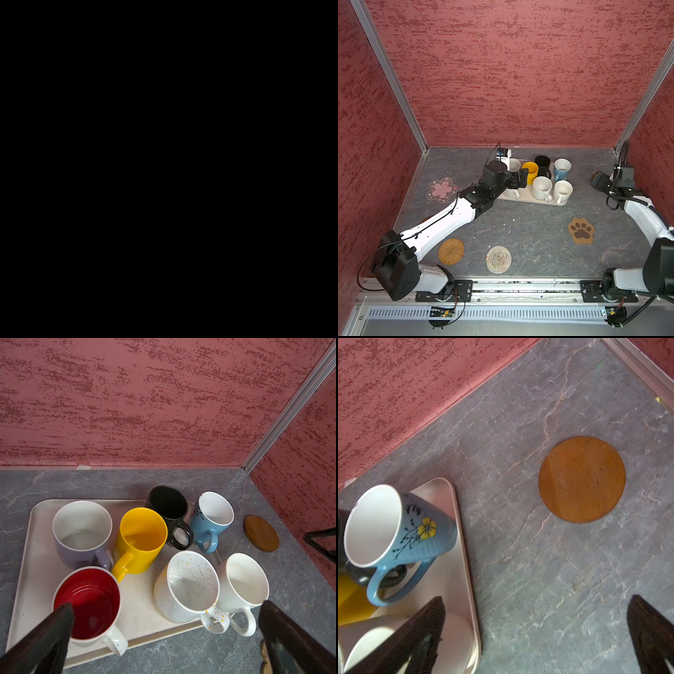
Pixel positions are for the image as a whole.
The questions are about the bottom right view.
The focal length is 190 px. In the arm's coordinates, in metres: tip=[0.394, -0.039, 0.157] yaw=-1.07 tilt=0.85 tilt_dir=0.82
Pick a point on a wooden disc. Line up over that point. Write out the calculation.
Wooden disc: pixel (582, 479)
Spot straight below the gripper: (573, 586)
Error right in the image ≈ 0.022 m
Error up in the image ≈ 0.119 m
Image right, in the arm's axes = (cos(yaw), sin(yaw)) = (cos(-1.07), sin(-1.07)) = (0.480, -0.877)
Image up, in the arm's axes = (-sin(yaw), cos(yaw)) = (0.877, 0.480)
Move = error right * image right + error up * image up = 0.022 * (0.480, -0.877) + 0.119 * (0.877, 0.480) = (0.115, 0.038) m
Target = tip + move = (0.394, -0.039) + (0.115, 0.038) = (0.509, -0.001) m
Length of the move = sqrt(0.115^2 + 0.038^2) = 0.121 m
Lined up before moving (within 0.02 m)? 0.121 >= 0.02, so no
